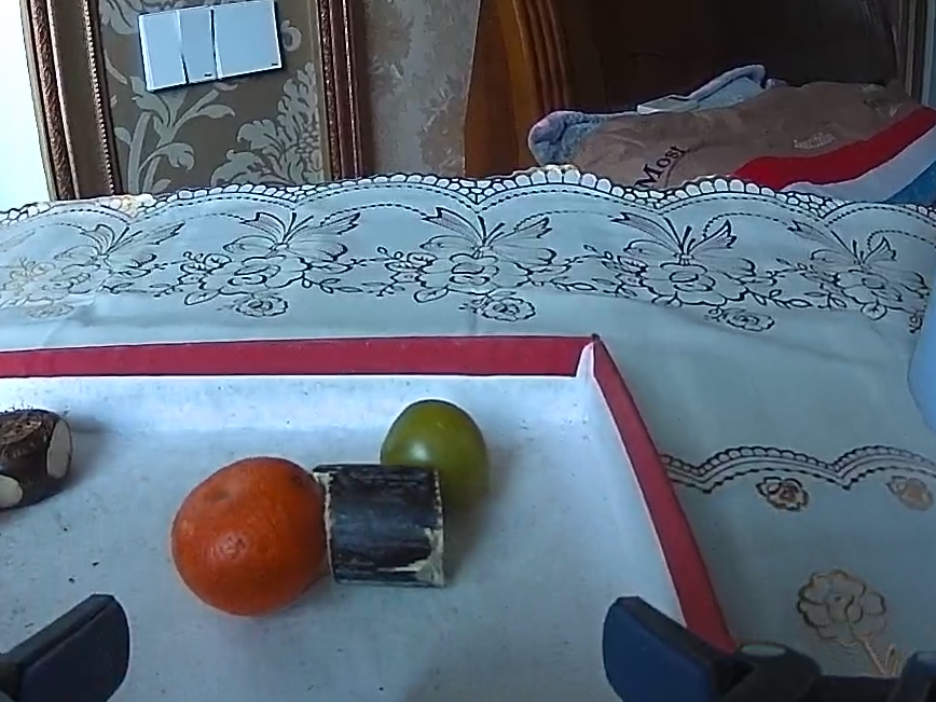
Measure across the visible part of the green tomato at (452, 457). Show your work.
Real span ≈ 3.4 cm
Endpoints: (397, 419), (489, 483)
Apparent span = √((489 − 397)² + (483 − 419)²) = 112 px
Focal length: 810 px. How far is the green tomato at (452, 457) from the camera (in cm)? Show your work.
Depth = focal length × real span / apparent span = 810 × 3.4 / 112 = 24.6 cm
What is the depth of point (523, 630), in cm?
20.6
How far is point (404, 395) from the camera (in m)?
0.285
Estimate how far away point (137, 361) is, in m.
0.293
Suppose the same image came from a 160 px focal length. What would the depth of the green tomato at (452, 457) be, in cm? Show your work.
Depth = focal length × real span / apparent span = 160 × 3.4 / 112 = 4.9 cm
